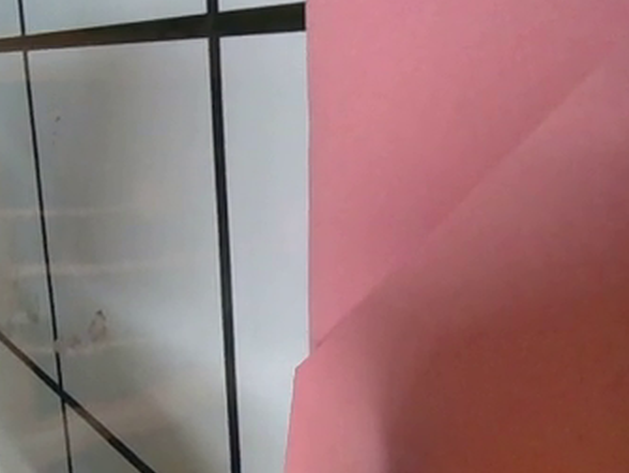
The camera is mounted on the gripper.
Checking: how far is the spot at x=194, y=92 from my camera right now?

about 13.2 cm

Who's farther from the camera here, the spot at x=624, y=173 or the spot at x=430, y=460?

the spot at x=430, y=460

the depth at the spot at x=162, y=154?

about 14.5 cm

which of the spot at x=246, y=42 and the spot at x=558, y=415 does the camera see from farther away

the spot at x=246, y=42

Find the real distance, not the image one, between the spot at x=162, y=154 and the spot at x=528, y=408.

about 9.4 cm

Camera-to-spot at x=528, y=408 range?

about 7.4 cm

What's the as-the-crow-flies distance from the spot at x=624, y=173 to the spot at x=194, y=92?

about 8.7 cm

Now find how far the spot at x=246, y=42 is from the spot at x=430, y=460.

about 6.8 cm

